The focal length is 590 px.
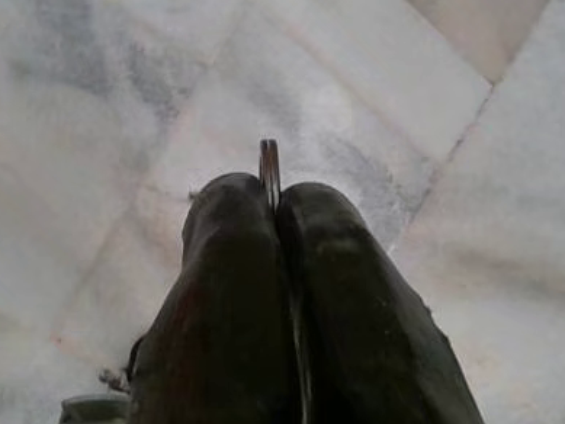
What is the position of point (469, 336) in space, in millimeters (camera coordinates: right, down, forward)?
(219, 146, 695)

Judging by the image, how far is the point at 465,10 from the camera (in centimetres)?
72.0

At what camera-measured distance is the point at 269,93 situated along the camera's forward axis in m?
0.686

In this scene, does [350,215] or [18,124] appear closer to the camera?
[350,215]

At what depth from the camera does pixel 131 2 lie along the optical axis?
2.222 ft

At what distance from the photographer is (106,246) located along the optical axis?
2.143ft

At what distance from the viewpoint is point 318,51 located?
0.697m

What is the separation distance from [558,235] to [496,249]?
7.9 centimetres

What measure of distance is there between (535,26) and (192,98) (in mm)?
422

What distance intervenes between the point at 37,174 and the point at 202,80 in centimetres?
21.7

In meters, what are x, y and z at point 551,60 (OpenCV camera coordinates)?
(0.323, -0.183, 0.727)

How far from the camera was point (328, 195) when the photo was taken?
9.4cm

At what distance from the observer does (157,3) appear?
0.680m

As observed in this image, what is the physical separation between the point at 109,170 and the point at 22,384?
0.847ft

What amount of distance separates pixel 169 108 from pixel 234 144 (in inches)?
3.38

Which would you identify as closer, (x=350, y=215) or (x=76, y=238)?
(x=350, y=215)

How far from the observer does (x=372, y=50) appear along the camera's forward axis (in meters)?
0.705

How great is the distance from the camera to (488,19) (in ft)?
2.369

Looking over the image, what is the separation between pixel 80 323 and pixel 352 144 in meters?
0.372

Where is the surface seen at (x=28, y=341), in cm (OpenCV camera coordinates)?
(-28.5, 14.5, 63.7)
